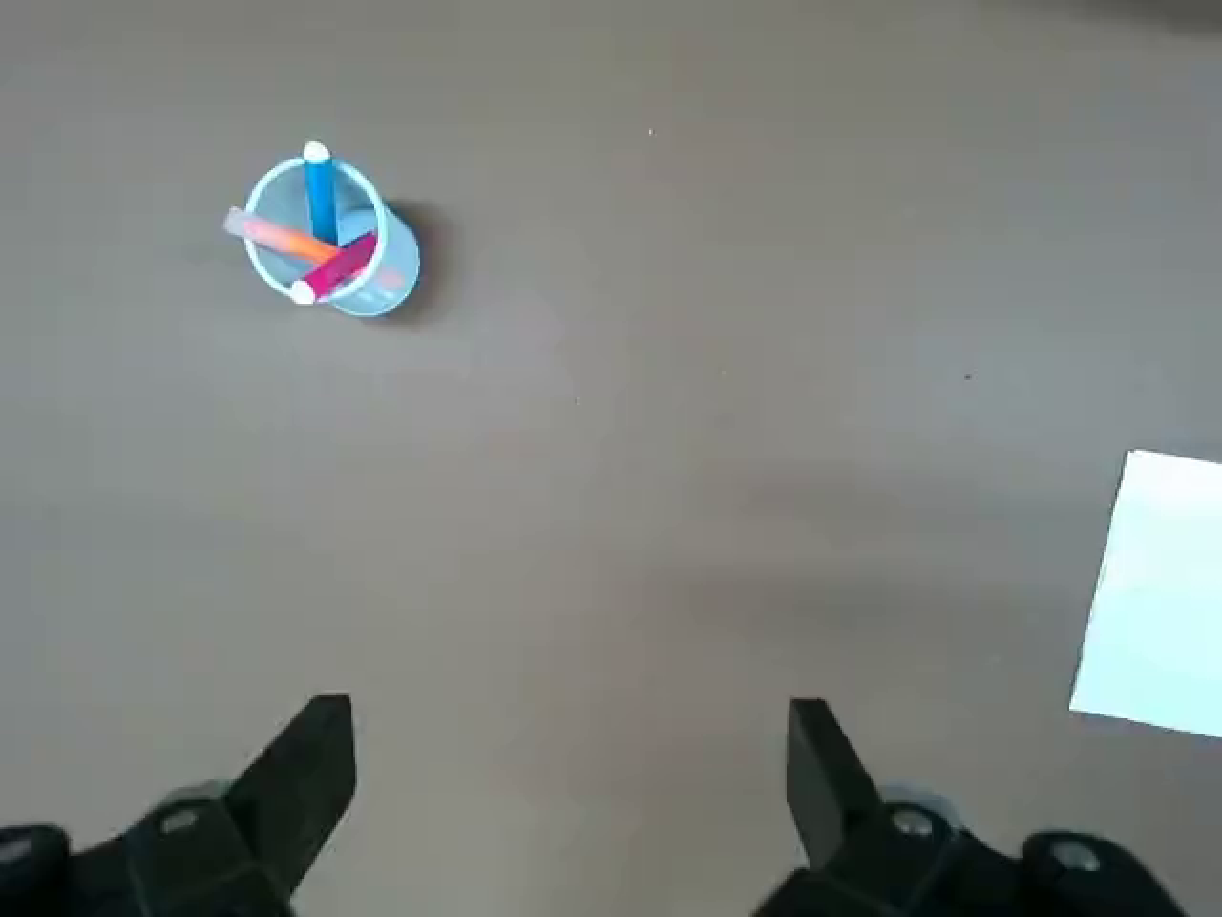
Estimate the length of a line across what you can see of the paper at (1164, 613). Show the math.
Real size: about 20.8 cm
Endpoints: (1145, 720), (1193, 460)
Size in the image = sqrt((1193 - 1145)^2 + (720 - 460)^2) = 264 px
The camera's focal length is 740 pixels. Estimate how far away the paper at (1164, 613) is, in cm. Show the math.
Distance from the camera = focal length * real size / size in the image = 740 * 20.8 / 264 = 58.3 cm
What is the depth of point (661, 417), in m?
0.569
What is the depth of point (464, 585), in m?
0.583
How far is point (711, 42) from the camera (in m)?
0.542
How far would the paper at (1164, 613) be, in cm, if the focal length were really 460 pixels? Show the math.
Distance from the camera = focal length * real size / size in the image = 460 * 20.8 / 264 = 36.2 cm
